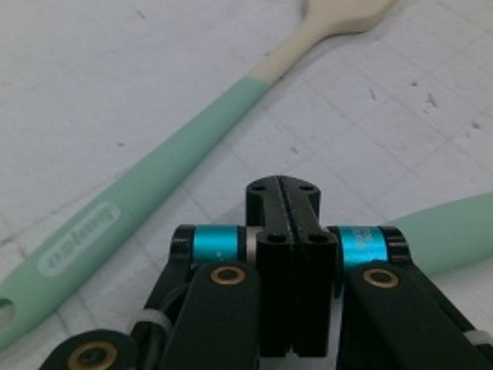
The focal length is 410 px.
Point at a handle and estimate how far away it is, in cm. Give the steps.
Position in the image: (71, 253)
Edges: (100, 195), (133, 231)
Size in the image = sqrt((133 - 100)^2 + (231 - 195)^2) = 49 px
Physical size: about 1.3 cm
Depth = focal length * physical size / size in the image = 410 * 1.3 / 49 = 10.9 cm
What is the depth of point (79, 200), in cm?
11.9
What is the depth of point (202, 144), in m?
0.12
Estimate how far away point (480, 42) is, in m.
0.16
